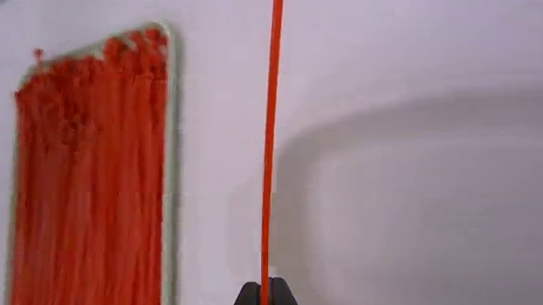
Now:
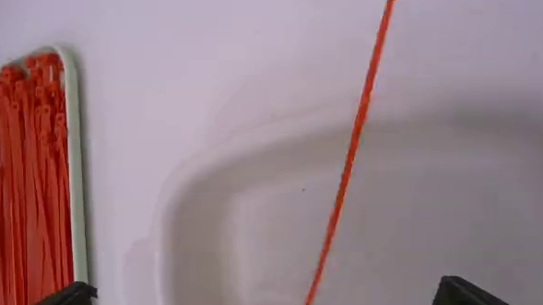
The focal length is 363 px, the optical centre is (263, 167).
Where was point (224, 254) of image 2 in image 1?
[307, 209]
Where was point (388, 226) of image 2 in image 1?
[460, 193]
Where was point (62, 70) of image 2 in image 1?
[164, 43]
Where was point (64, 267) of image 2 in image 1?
[152, 214]
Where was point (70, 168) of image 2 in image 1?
[167, 128]
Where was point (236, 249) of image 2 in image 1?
[317, 206]
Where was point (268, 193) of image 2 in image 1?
[352, 160]
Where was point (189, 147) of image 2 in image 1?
[279, 118]
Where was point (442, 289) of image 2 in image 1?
on the gripper
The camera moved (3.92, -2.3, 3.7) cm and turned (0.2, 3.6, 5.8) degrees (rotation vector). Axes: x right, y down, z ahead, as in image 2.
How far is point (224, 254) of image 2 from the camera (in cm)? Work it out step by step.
Same point in image 1: (307, 209)
Lens distortion: small
Corrected for the turn = (307, 209) rotated by (-0.2, -3.6, -5.8) degrees = (288, 207)
Parallax in x = 288 - 224 = 64 px
Pixels from centre = 288 - 263 = 25 px
Depth = (focal length · move right - pixels from centre · move ahead) / parallax = (363 · 3.92 - 25 · 3.7) / 64 = (1422.96 - 92.5) / 64 = 1330.46 / 64 = 20.8 cm
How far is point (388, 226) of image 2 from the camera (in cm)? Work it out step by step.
Same point in image 1: (460, 193)
Lens distortion: small
Corrected for the turn = (460, 193) rotated by (-0.2, -3.6, -5.8) degrees = (433, 175)
Parallax in y = 175 - 226 = -51 px
Pixels from centre = 175 - 167 = 8 px
Depth = (focal length · move down - pixels from centre · move ahead) / parallax = (363 · (-2.3) - 8 · 3.7) / (-51) = (-834.9 - 29.6) / (-51) = -864.5 / (-51) = 17.0 cm
